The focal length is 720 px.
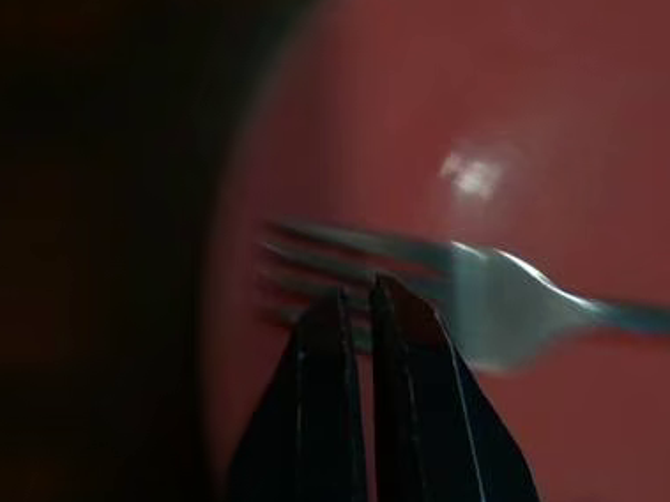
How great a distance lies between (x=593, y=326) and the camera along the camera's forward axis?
0.144 metres

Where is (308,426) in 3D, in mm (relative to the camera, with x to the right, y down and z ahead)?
(-3, 18, 77)

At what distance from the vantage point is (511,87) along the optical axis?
0.152 m

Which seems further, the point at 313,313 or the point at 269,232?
the point at 269,232

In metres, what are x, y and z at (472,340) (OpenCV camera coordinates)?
(0.026, 0.017, 0.139)

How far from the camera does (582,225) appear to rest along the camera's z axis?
14.9 centimetres

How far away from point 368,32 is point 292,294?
0.062m

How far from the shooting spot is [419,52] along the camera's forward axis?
0.150 meters

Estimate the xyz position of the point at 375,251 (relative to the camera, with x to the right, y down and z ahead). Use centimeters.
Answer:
(0.8, 0.0, 13.7)

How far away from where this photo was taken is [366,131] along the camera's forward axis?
0.142 m

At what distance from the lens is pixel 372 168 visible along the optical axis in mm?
140

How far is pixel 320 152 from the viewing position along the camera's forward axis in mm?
143

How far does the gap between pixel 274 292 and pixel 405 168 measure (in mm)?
36

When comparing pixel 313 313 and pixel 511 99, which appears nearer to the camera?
pixel 313 313

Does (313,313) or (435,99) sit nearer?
(313,313)

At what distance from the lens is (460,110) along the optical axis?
0.488ft

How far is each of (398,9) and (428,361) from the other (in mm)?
98

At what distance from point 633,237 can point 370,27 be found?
7.0 cm

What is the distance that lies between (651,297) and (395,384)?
87 millimetres

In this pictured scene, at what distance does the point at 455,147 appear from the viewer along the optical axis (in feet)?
0.483

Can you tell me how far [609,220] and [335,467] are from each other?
99 mm
